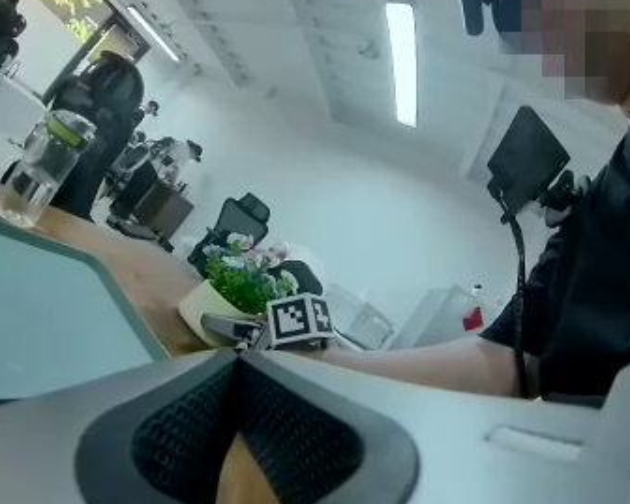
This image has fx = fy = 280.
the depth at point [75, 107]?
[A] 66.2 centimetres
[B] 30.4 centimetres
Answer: A
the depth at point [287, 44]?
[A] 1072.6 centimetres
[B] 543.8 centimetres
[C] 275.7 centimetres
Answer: C
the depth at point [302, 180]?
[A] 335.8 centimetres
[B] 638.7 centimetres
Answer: A
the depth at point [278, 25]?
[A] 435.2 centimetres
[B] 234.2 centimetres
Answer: B
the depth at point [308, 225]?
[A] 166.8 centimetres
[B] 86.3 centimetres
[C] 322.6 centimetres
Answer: C
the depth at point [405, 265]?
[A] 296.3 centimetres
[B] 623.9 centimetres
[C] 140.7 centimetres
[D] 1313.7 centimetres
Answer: A
